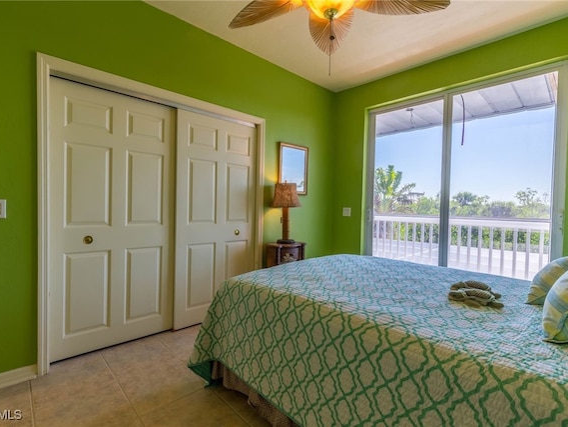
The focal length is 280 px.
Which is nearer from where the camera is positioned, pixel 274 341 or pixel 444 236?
pixel 274 341

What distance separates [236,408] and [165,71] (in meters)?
2.45

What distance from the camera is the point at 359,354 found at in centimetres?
104

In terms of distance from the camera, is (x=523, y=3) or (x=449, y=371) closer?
(x=449, y=371)

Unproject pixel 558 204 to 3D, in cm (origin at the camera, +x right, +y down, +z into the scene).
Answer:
(222, -7, 239)

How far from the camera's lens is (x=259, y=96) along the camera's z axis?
2968 millimetres

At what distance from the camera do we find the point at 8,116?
161 centimetres

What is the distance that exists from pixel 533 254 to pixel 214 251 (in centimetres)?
310

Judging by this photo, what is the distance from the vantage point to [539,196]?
8.43 ft

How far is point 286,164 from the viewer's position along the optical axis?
3.26m

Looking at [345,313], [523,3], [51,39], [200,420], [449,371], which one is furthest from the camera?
[523,3]

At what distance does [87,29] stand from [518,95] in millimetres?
3670

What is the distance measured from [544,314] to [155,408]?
182 centimetres

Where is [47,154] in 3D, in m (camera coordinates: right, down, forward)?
(-1.50, -0.37, 1.73)

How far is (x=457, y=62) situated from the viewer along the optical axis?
2.85 m

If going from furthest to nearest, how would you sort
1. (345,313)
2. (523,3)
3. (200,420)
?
(523,3) → (200,420) → (345,313)

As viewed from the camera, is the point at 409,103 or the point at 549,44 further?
the point at 409,103

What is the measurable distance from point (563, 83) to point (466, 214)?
1279 millimetres

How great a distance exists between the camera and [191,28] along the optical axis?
2.41m

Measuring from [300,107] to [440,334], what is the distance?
298 cm

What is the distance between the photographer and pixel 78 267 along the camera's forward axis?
1954 mm

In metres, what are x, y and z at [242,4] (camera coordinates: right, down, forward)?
(-0.33, -1.61, 2.17)

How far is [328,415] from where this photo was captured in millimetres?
1103
